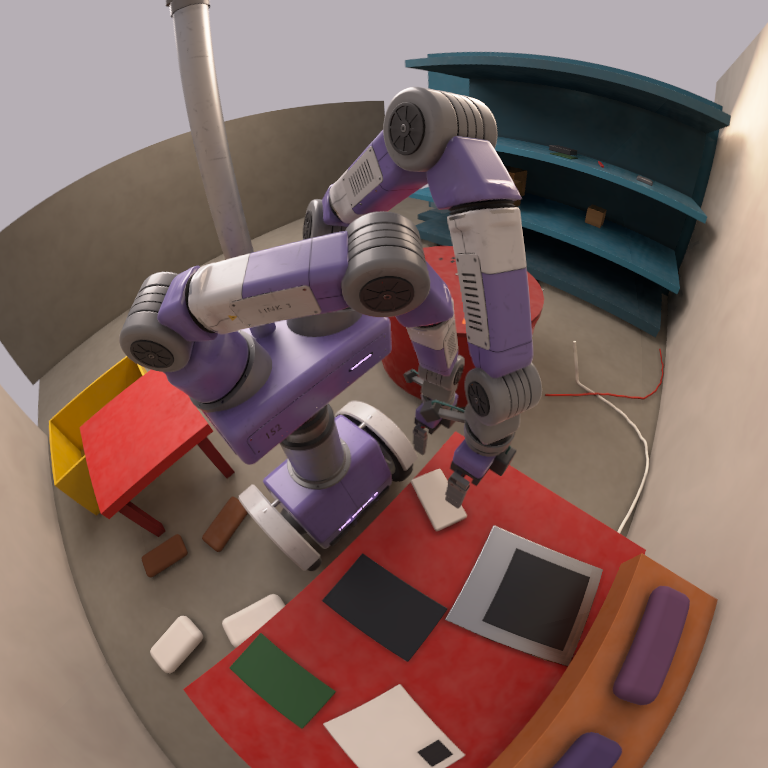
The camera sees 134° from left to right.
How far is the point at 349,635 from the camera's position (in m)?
0.523

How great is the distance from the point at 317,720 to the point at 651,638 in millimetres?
621

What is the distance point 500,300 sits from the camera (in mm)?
292

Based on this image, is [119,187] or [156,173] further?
[156,173]

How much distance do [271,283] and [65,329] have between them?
3334 mm

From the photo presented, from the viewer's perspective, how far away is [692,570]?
465 mm

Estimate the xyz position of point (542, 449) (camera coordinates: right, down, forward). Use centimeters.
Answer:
(71.4, 29.5, 134.5)

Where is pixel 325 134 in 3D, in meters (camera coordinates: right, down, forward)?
(-0.704, -3.003, 3.126)

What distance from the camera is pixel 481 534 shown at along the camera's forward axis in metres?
0.659

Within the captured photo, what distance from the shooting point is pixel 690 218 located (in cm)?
169.4

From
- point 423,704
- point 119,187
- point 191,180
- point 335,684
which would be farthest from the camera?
point 191,180

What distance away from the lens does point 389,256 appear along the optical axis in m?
0.298

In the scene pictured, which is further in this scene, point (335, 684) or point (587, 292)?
point (587, 292)

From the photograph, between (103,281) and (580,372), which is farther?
(103,281)

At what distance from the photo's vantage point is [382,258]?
29.7 cm

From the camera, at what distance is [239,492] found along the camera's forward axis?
50.09 inches

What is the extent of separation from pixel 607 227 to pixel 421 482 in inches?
107.34

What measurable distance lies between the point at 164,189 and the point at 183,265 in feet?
2.720

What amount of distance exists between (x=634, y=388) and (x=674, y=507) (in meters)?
1.010

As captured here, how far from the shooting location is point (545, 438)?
138.3 cm

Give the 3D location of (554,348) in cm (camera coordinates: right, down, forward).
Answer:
(102.7, -21.4, 179.4)

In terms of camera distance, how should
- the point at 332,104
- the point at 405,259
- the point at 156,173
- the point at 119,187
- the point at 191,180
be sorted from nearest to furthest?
the point at 405,259, the point at 119,187, the point at 156,173, the point at 191,180, the point at 332,104

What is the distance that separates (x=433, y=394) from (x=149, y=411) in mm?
1170
